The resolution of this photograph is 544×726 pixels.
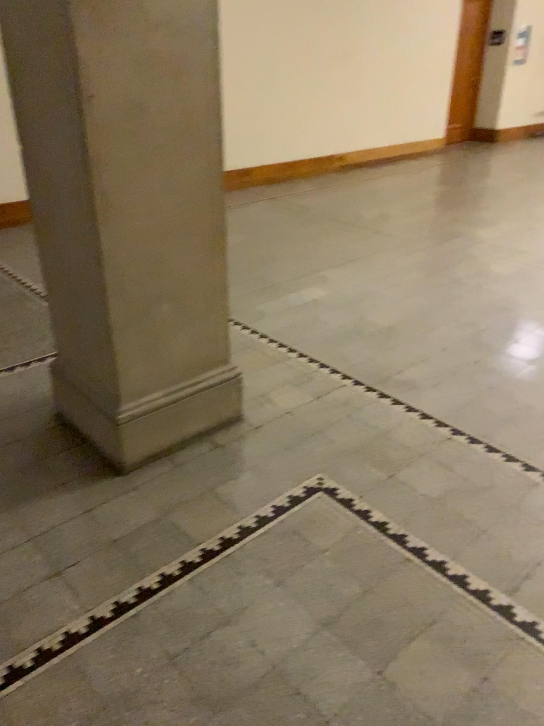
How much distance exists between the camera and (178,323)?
2307 mm

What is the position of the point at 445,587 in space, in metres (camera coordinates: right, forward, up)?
(0.54, 1.85, -0.71)

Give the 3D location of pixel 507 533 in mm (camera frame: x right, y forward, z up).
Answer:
(811, 2061, -611)

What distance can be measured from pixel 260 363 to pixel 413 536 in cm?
137

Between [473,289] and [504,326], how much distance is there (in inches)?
23.5

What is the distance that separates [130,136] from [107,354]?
774 mm

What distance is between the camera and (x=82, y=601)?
1.80 m

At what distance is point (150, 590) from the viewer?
1.83 metres

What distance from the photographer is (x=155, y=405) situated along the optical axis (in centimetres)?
235

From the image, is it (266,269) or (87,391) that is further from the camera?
(266,269)

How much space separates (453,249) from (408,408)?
8.18ft

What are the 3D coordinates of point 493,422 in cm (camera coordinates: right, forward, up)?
(99, 267, -30)

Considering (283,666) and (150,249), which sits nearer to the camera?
(283,666)

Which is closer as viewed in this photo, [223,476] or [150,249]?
[150,249]

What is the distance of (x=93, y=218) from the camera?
2.06 m

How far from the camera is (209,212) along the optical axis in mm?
2201

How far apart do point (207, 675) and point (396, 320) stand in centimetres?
250

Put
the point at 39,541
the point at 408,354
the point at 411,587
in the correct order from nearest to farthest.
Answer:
1. the point at 411,587
2. the point at 39,541
3. the point at 408,354

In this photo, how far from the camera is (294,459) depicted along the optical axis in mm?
2438

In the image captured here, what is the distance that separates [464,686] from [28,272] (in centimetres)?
385

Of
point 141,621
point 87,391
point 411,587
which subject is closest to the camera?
point 141,621

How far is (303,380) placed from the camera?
300cm

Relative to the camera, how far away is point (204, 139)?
2.07 meters
